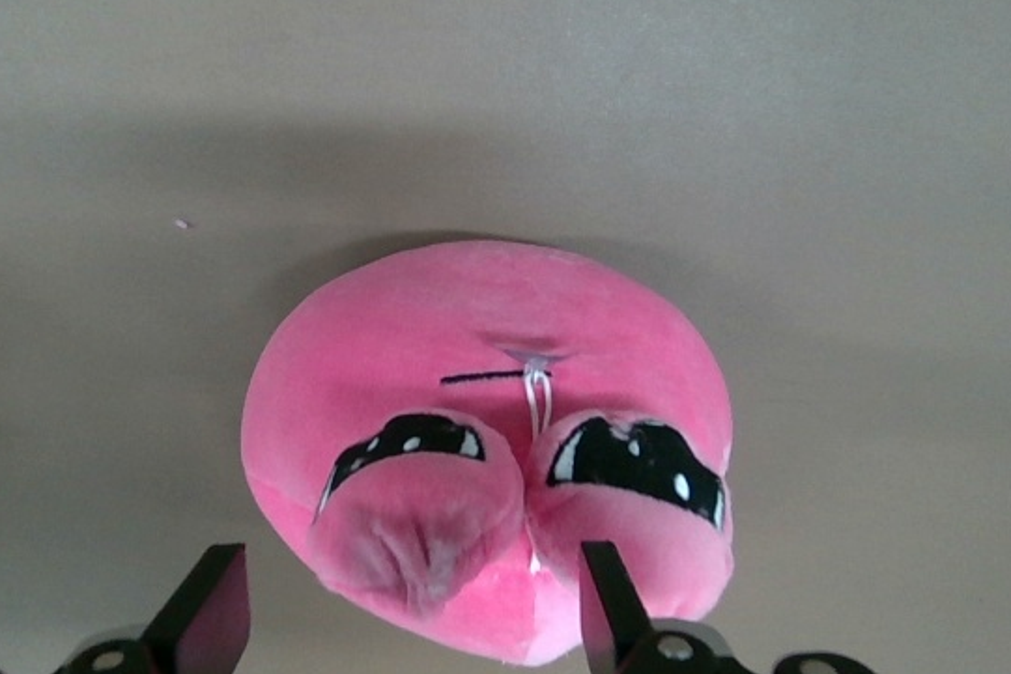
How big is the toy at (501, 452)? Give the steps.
True size ~ 17.4 cm
Edges: (243, 452), (729, 452)
Size in the image = 729 - 243 = 486 px
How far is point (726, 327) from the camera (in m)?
0.337
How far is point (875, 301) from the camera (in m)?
0.330
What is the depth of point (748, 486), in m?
0.359
